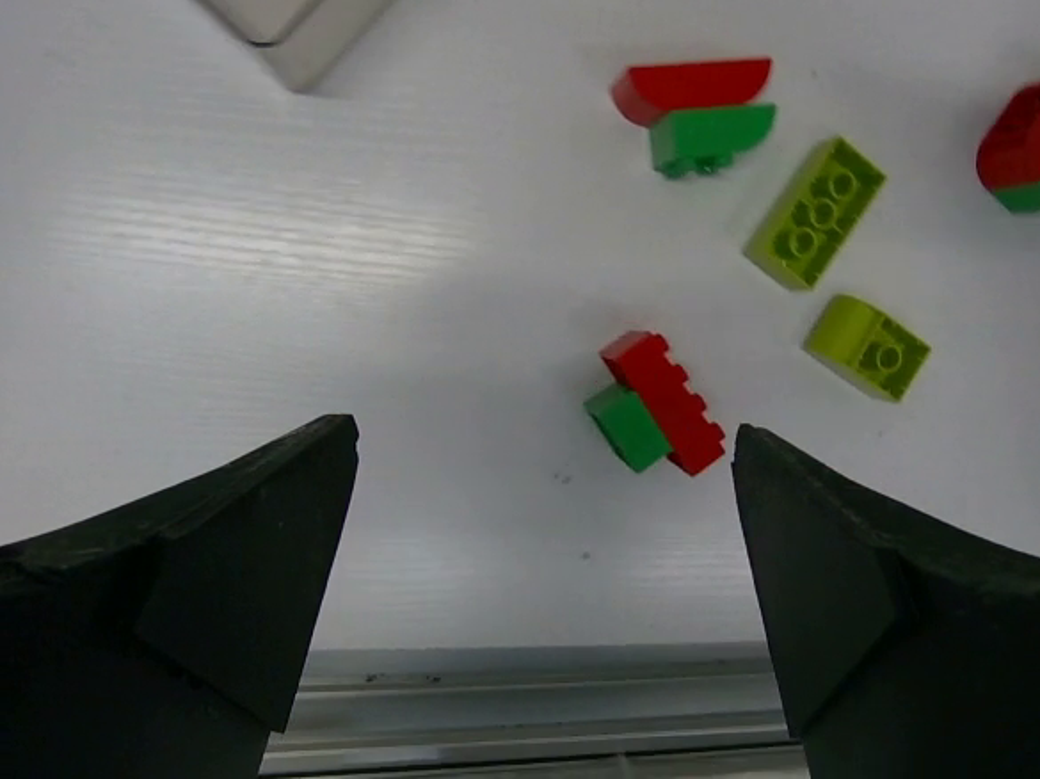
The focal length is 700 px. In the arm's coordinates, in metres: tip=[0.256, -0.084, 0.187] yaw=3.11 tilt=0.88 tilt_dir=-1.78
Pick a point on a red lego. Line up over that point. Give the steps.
Red lego: pixel (649, 93)
Going straight down, the gripper lands at: (476, 386)
Offset right in the image: about 0.065 m
Offset up in the image: about 0.121 m
Image right, in the arm's axes = (cos(yaw), sin(yaw)) = (cos(3.11), sin(3.11)) = (-1.000, 0.032)
Image up, in the arm's axes = (-sin(yaw), cos(yaw)) = (-0.032, -1.000)
Move = offset right * image right + offset up * image up = 0.065 * (-1.000, 0.032) + 0.121 * (-0.032, -1.000) = (-0.069, -0.119) m
New position = tip + move = (0.256, -0.084) + (-0.069, -0.119) = (0.187, -0.203) m
Length of the move = sqrt((-0.069)^2 + (-0.119)^2) = 0.138 m
Already lined up (within 0.02 m)? 0.138 >= 0.02, so no
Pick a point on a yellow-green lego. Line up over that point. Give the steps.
Yellow-green lego: pixel (811, 219)
Going straight down, the gripper lands at: (476, 386)
Offset right in the image: about 0.145 m
Offset up in the image: about 0.076 m
Image right, in the arm's axes = (cos(yaw), sin(yaw)) = (cos(3.11), sin(3.11)) = (-1.000, 0.032)
Image up, in the arm's axes = (-sin(yaw), cos(yaw)) = (-0.032, -1.000)
Move = offset right * image right + offset up * image up = 0.145 * (-1.000, 0.032) + 0.076 * (-0.032, -1.000) = (-0.147, -0.071) m
New position = tip + move = (0.256, -0.084) + (-0.147, -0.071) = (0.109, -0.155) m
Length of the move = sqrt((-0.147)^2 + (-0.071)^2) = 0.163 m
Already lined up (within 0.02 m)? 0.163 >= 0.02, so no
